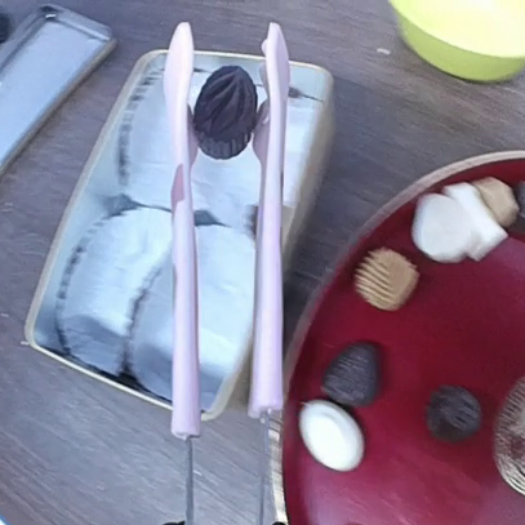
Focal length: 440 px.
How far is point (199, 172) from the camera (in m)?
0.254
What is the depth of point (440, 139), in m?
0.229
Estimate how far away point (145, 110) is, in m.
0.251
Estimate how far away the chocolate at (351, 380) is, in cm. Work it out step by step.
Physical span ≈ 2.9 cm
Edge pixels: (351, 346), (351, 405)
Span in pixels = 405 - 346 = 59 px
Depth = focal length · physical span / span in pixels = 440 · 2.9 / 59 = 21.6 cm
